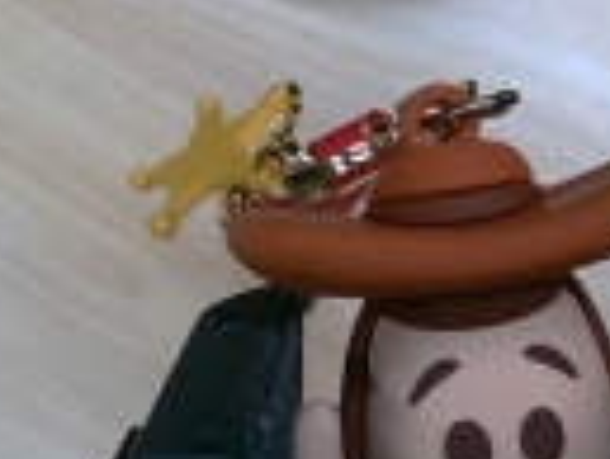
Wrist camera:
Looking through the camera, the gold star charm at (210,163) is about 10 inches away.
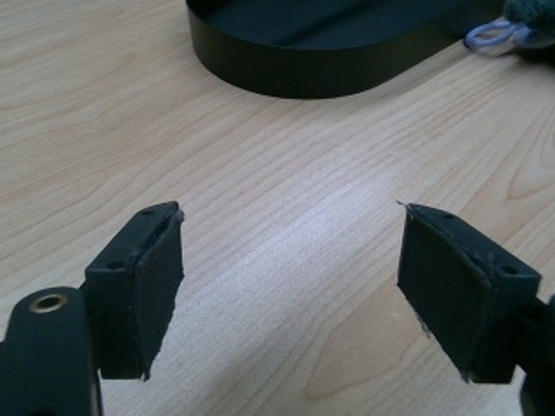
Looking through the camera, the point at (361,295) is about 6 inches away.
